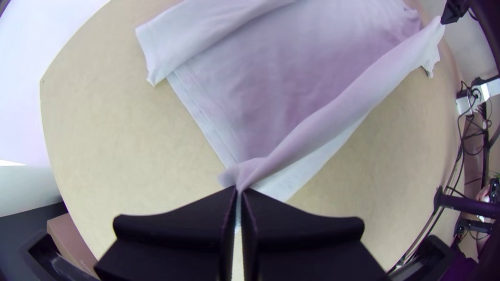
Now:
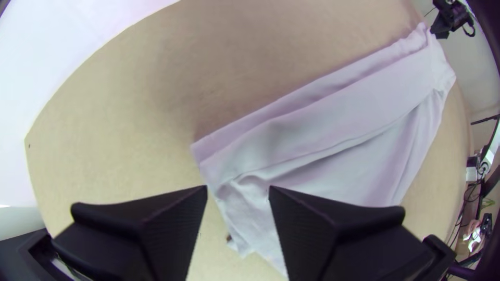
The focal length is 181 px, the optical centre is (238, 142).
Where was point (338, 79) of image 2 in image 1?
out of view
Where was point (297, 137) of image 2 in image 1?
[196, 15]
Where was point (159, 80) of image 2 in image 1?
[129, 13]
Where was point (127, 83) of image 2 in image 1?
[113, 19]
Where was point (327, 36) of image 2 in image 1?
out of view
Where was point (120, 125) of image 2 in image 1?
[106, 37]
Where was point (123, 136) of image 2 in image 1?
[107, 41]
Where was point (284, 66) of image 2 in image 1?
out of view
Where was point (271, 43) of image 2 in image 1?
out of view
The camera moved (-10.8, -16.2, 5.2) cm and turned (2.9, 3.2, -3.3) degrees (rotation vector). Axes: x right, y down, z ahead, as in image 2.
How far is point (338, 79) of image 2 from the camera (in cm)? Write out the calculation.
In image 1: out of view, so can't triangulate
Depth ~ 16.4 cm
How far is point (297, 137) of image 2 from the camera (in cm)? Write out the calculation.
In image 1: (196, 15)
Lens distortion: too large to triangulate
Depth ~ 14.8 cm
